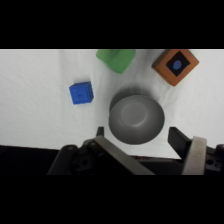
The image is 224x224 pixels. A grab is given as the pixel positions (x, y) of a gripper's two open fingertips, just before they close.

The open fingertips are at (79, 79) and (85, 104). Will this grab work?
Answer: Yes

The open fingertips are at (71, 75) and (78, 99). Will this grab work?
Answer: No

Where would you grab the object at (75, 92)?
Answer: [[79, 80], [85, 104]]

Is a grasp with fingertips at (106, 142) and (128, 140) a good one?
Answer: No

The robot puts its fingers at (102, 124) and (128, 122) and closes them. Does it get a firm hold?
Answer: Yes

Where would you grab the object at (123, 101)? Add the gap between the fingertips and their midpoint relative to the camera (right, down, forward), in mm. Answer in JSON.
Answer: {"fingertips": [[108, 129], [125, 122]], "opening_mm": 63, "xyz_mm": [16, 44, 422]}

